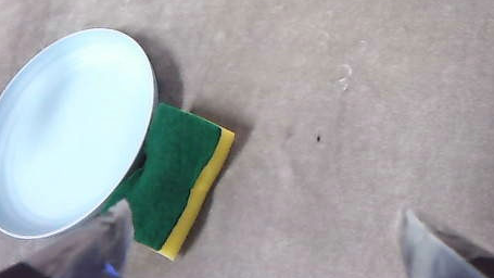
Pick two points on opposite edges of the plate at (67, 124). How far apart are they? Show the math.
Real span ≈ 19.6 cm
Edge pixels: (0, 229), (128, 37)
Span in the image = √((128 - 0)² + (229 - 37)²) = 231 px
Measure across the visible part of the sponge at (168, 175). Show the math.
Real span ≈ 9.7 cm
Edge pixels: (135, 240), (199, 117)
Span in the image = √((199 - 135)² + (240 - 117)²) = 139 px
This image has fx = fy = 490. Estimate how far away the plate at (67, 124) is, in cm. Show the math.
Distance = focal length · real span / span in the image = 490 · 19.6 / 231 = 41.6 cm
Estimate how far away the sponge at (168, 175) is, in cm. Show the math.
Distance = focal length · real span / span in the image = 490 · 9.7 / 139 = 34.2 cm
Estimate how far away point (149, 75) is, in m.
0.436
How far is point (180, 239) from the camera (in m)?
0.350
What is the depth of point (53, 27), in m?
0.539
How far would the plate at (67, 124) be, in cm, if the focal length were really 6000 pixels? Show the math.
Distance = focal length · real span / span in the image = 6000 · 19.6 / 231 = 509.1 cm
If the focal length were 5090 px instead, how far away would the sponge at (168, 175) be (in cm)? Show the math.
Distance = focal length · real span / span in the image = 5090 · 9.7 / 139 = 355.2 cm
